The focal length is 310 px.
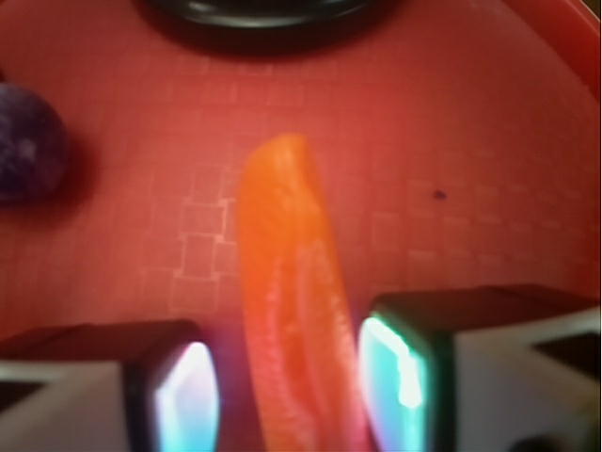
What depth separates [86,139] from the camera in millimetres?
75

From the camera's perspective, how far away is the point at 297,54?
0.080 meters

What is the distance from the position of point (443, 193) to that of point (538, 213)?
0.083 feet

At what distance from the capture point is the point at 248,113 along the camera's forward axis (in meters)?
0.077

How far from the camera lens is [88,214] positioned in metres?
0.071

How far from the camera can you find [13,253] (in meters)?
0.069

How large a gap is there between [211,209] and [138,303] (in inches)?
1.03

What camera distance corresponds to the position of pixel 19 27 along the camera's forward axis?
8.4cm

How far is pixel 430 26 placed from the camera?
0.083 metres

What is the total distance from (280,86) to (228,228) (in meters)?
0.039

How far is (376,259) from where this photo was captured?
2.76 inches

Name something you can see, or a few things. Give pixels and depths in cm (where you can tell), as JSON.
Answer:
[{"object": "small orange slice", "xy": [291, 311]}, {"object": "purple ball", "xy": [28, 154], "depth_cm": 5.5}]

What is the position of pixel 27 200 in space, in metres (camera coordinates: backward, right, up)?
(-0.060, -0.054, 0.006)

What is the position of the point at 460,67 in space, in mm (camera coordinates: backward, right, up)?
(-81, 48, 44)
